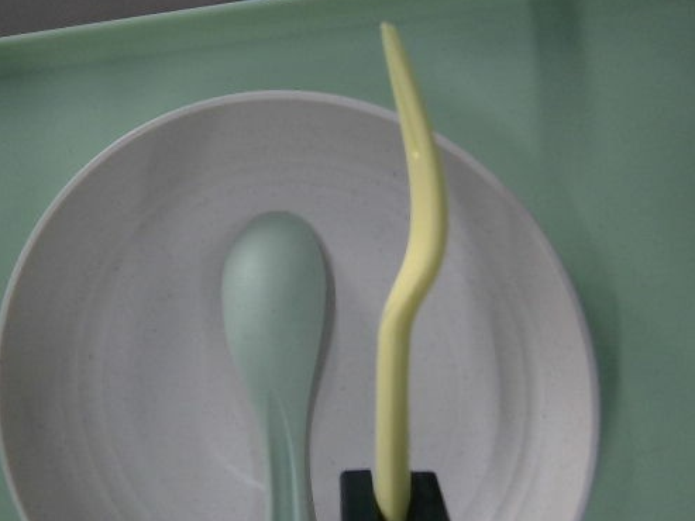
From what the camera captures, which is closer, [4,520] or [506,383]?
[506,383]

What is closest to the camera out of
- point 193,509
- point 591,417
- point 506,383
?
point 591,417

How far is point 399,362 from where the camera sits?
0.156 metres

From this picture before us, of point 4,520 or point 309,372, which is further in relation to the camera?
point 4,520

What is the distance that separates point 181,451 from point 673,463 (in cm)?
16.7

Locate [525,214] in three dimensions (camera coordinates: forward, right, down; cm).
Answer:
(18.8, 5.1, -1.3)

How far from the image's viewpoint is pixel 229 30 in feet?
0.756

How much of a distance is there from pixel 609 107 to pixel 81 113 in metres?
0.185

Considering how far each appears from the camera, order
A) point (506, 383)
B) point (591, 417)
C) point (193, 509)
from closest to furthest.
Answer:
point (591, 417)
point (506, 383)
point (193, 509)

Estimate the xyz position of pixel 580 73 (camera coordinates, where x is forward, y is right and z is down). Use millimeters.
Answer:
(213, 75, -60)

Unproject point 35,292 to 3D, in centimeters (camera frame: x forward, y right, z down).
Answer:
(22.0, -10.6, 1.1)

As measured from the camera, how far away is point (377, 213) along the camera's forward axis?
218 millimetres

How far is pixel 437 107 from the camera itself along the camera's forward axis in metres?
0.221

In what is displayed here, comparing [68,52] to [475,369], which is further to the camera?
[68,52]

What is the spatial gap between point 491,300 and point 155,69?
5.64 inches

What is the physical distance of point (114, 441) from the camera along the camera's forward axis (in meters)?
0.235

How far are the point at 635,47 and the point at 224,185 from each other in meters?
0.140

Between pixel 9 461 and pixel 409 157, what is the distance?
16.9cm

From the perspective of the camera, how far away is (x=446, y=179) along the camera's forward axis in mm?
201

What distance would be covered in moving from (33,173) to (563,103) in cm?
19.2

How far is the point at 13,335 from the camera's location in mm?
221

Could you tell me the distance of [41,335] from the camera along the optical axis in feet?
0.739

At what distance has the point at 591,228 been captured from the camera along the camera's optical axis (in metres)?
0.214
